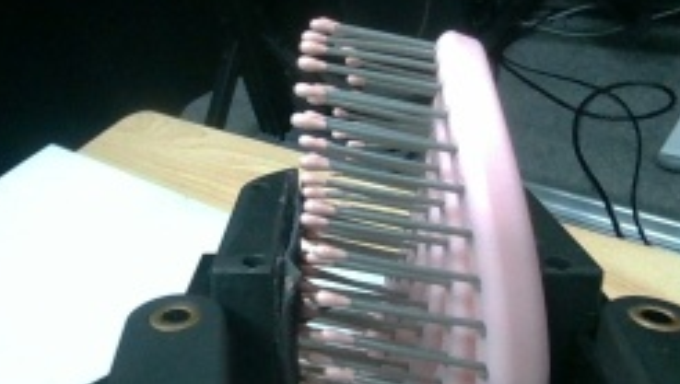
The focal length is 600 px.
How far is the surface at (x=631, y=200) from where the picture was taken?
47.2 inches
What's the camera's distance to the surface at (x=617, y=167)?
50.4 inches
distance from camera to the surface at (x=45, y=197)?
18.9 inches
Would you say the surface at (x=454, y=15) or the surface at (x=247, y=319) is farther from the camera?
The surface at (x=454, y=15)
Determine whether the surface at (x=95, y=78) is positioned at a distance of less than 100 inches from the camera. True or false?
True
